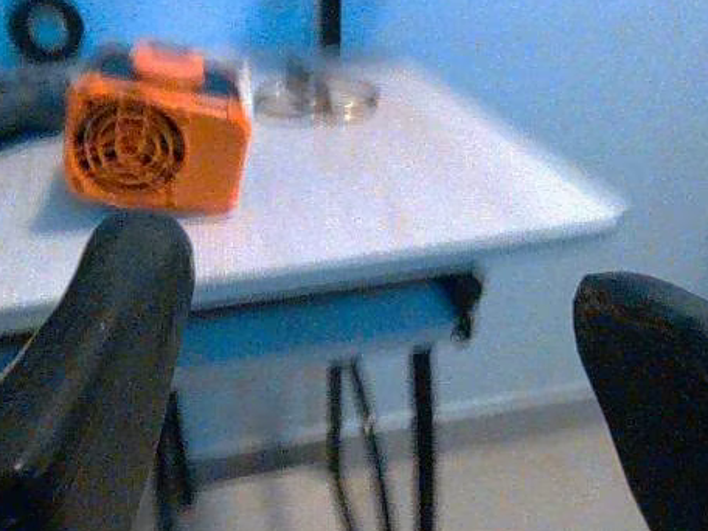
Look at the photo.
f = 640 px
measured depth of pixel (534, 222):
304mm
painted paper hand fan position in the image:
not in the image
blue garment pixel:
not visible
